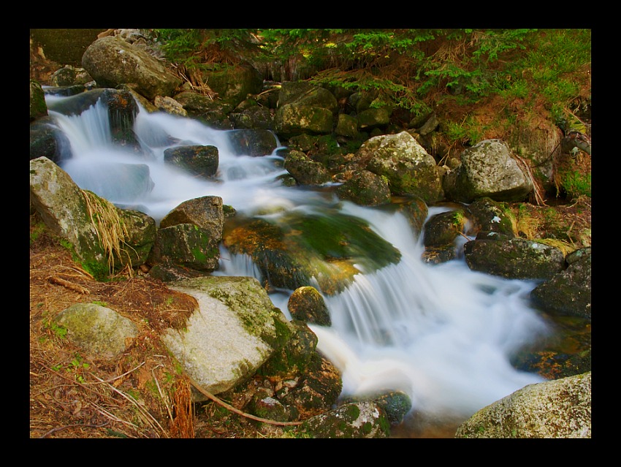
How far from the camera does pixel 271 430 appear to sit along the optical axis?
10.3 ft

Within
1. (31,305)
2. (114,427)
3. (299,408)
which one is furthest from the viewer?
(299,408)

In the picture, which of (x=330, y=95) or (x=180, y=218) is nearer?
(x=180, y=218)

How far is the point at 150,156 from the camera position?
26.8 ft

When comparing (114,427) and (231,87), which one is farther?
(231,87)

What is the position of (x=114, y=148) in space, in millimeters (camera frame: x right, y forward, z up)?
(-3910, 7773, 1689)

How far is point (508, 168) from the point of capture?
781 cm

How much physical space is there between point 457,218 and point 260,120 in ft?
20.3

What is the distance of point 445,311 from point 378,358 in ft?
5.30

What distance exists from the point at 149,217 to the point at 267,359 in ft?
7.75

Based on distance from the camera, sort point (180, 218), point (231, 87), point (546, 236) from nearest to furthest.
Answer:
point (180, 218) → point (546, 236) → point (231, 87)

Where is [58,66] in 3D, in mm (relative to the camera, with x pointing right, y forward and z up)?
(-7145, 11070, 4729)

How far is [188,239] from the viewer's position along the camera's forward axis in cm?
480

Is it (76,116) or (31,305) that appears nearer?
(31,305)

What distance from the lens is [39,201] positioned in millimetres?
3570

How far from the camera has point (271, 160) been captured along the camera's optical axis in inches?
370

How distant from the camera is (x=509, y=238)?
6.65 metres

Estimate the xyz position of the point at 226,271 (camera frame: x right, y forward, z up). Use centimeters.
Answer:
(-113, 520, -51)

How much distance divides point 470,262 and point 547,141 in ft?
13.0

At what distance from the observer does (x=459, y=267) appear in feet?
21.6

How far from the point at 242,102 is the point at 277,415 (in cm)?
983

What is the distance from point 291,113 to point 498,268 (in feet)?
20.0

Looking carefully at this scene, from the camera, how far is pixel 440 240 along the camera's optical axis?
7008mm
